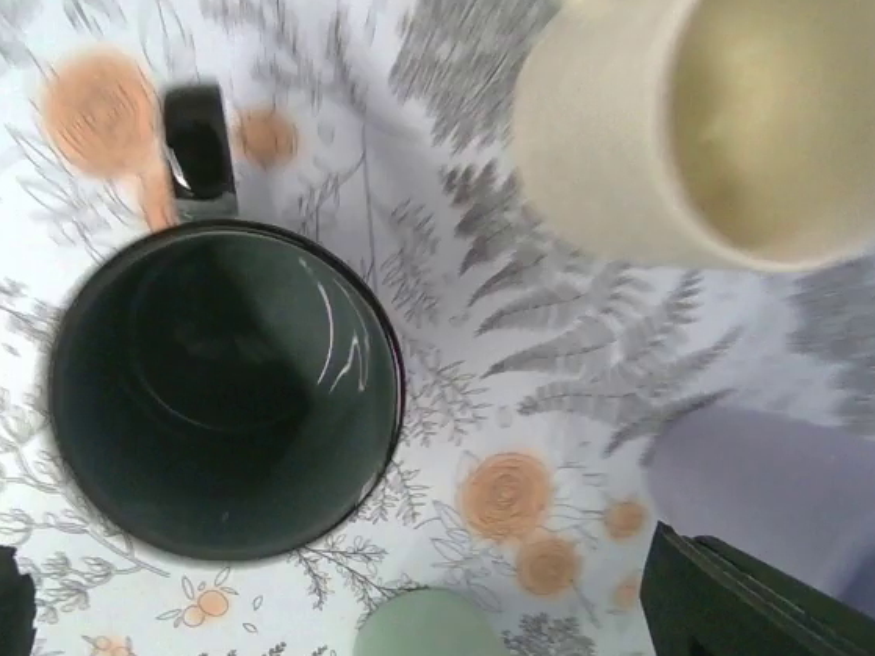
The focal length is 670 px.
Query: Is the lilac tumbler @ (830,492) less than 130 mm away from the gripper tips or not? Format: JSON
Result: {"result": false}
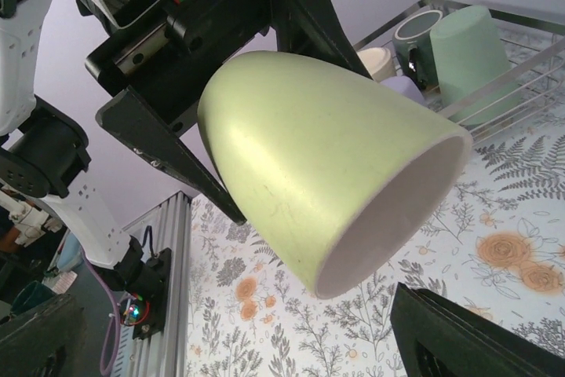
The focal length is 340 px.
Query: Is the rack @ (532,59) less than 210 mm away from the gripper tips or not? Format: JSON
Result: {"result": false}
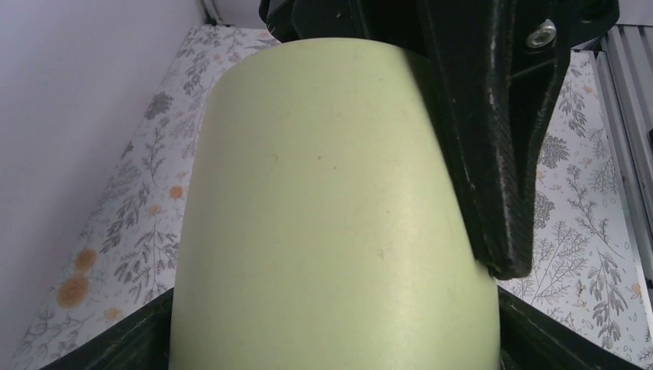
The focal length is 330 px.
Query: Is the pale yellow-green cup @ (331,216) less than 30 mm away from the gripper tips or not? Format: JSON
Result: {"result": false}
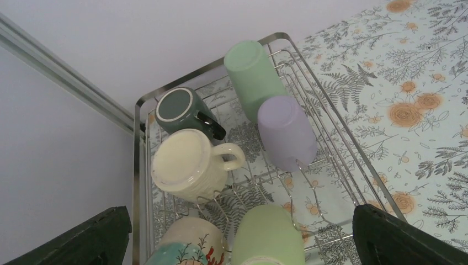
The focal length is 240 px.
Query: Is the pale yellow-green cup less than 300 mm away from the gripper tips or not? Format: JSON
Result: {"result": true}
